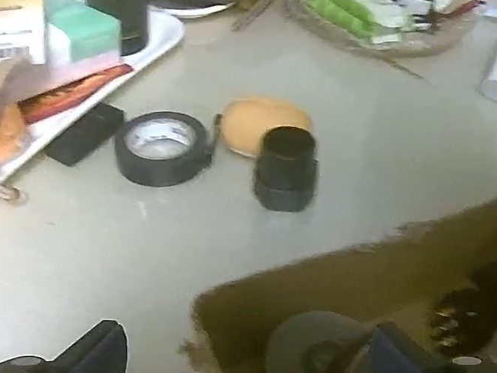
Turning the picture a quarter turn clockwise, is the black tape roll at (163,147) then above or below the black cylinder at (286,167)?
Above.

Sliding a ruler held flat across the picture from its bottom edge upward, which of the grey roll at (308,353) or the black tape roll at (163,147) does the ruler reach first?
The grey roll.

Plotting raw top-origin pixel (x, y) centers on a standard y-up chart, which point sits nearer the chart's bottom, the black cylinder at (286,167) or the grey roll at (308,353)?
The black cylinder.

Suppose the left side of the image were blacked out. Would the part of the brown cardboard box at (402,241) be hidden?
No.

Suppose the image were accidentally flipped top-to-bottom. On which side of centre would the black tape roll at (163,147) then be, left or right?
Left.

